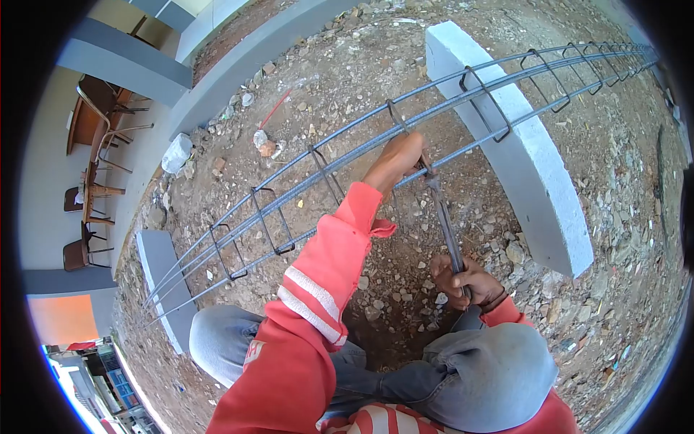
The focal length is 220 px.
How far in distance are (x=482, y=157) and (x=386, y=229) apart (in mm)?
369

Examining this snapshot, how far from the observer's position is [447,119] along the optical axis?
0.514 m

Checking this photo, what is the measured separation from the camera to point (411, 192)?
559mm

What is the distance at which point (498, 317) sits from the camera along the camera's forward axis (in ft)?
1.050

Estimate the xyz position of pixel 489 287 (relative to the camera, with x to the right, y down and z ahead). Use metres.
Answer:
(0.233, 0.122, 0.336)

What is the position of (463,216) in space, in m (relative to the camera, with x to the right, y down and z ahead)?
(0.260, -0.008, 0.516)

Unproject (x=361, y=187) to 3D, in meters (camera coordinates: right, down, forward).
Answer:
(0.003, -0.043, 0.297)

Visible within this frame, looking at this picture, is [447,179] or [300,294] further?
[447,179]

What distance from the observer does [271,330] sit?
223 mm

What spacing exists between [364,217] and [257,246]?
55.5cm

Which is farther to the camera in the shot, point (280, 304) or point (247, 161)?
point (247, 161)

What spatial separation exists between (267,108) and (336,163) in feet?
1.801

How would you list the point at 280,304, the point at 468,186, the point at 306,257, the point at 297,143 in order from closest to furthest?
the point at 280,304 < the point at 306,257 < the point at 468,186 < the point at 297,143

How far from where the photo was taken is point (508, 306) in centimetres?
31.9

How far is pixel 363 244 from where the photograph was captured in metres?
0.295

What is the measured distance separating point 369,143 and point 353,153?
3.1 cm

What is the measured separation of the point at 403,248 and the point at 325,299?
1.136 feet

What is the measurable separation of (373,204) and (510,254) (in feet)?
1.373

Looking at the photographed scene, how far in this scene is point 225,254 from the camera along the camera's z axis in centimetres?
73.4

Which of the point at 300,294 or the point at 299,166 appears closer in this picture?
the point at 300,294

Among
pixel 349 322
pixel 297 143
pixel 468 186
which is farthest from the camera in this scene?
pixel 297 143

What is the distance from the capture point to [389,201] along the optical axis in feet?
1.862

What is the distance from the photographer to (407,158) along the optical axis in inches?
12.07
